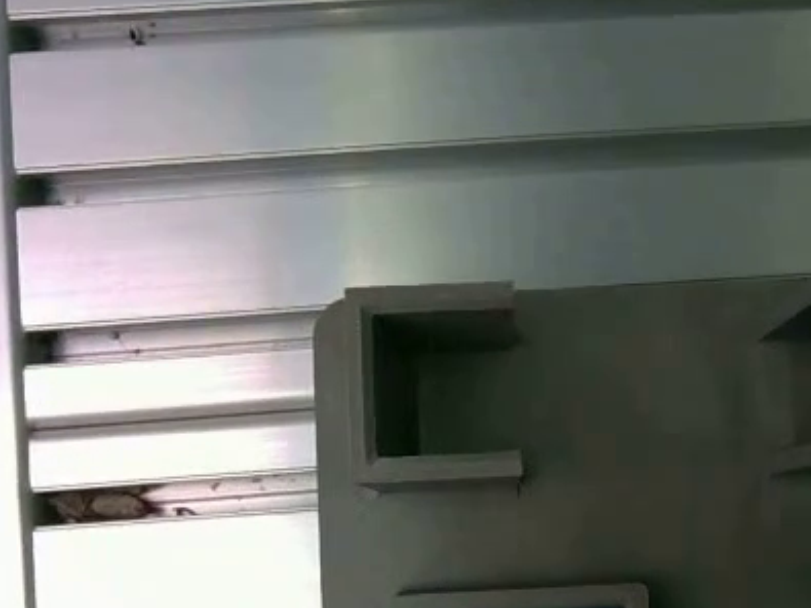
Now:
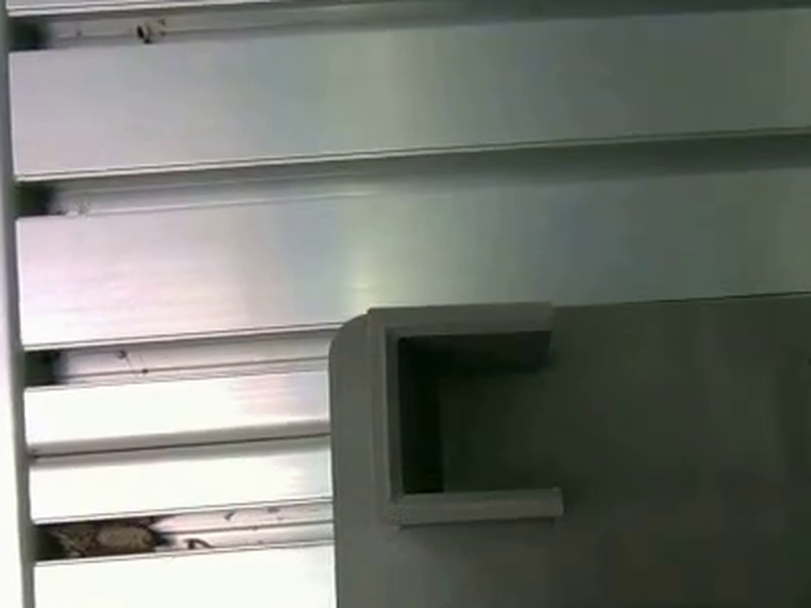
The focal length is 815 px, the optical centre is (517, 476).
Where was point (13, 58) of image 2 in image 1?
[14, 59]
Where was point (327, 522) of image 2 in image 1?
[309, 491]
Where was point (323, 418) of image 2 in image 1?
[307, 393]
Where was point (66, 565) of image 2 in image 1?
[63, 531]
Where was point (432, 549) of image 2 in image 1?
[406, 513]
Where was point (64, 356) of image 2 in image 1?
[62, 337]
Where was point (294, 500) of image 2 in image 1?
[277, 470]
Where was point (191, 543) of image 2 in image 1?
[180, 511]
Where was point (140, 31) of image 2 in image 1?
[132, 34]
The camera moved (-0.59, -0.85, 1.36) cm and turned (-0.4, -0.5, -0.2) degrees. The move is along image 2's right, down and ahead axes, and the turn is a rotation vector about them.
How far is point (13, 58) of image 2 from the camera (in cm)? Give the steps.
Same point in image 1: (14, 59)
Lens distortion: small
With the camera's turn undone = (14, 59) rotated by (0.4, 0.5, 0.2) degrees = (23, 52)
Shift in x = 23 - 13 = 10 px
Pixels from centre = 23 - 517 = -494 px
Depth = (focal length * move right - pixels from centre * move ahead) / shift = (815 * (-0.59) - (-494) * 1.36) / 10 = (-480.85 - (-671.84)) / 10 = 190.99 / 10 = 19.1 cm
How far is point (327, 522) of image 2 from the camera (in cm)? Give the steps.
Same point in image 1: (309, 491)
Lens distortion: small
With the camera's turn undone = (309, 491) rotated by (0.4, 0.5, 0.2) degrees = (317, 485)
Shift in y = 485 - 522 = -37 px
Pixels from centre = 485 - 476 = 9 px
Depth = (focal length * move down - pixels from centre * move ahead) / shift = (815 * (-0.85) - 9 * 1.36) / (-37) = (-692.75 - 12.24) / (-37) = -704.99 / (-37) = 19.1 cm
